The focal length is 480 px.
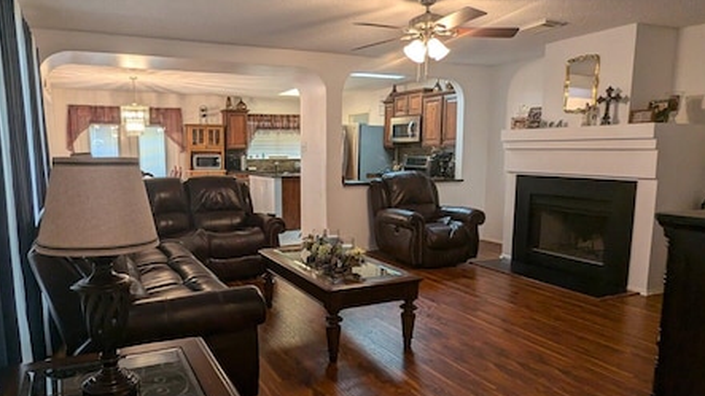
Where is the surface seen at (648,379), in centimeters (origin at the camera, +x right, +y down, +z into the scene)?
(160, 100, 280)

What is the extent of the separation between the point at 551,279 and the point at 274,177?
4.26 metres

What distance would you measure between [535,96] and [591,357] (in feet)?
12.9

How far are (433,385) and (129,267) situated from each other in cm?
198

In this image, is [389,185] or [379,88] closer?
[389,185]

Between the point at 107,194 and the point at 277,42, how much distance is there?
4.07 metres

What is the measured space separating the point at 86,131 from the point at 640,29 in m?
8.39

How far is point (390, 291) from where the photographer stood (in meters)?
2.99

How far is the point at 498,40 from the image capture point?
5.11 meters

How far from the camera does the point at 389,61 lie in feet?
19.3

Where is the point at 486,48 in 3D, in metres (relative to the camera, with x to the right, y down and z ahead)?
(1.41, -1.61, 5.53)

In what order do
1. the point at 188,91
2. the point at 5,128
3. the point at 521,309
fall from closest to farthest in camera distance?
the point at 5,128, the point at 521,309, the point at 188,91

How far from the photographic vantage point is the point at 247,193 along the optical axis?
17.4ft

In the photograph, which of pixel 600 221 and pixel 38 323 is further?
pixel 600 221

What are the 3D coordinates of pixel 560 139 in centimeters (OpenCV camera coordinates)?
(199, -56, 500)

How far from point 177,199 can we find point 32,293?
269cm

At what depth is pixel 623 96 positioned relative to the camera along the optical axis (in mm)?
4774

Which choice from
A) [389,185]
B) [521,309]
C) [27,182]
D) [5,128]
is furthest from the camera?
[389,185]

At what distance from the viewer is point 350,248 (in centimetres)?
326

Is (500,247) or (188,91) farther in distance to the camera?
(188,91)

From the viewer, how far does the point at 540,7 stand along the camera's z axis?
4.00 metres

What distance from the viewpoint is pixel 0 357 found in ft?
4.58

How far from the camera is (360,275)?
10.4ft
